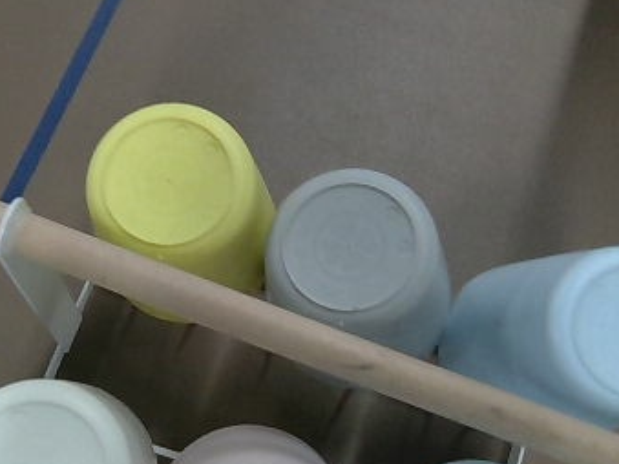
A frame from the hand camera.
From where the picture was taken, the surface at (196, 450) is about 28.5 cm away.
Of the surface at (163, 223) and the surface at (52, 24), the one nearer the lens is the surface at (163, 223).
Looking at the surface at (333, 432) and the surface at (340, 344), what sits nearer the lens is the surface at (340, 344).
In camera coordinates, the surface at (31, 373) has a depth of 40.2 cm.
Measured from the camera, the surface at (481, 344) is 31.9 cm away.
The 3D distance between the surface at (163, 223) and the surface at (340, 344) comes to 7.0 cm.
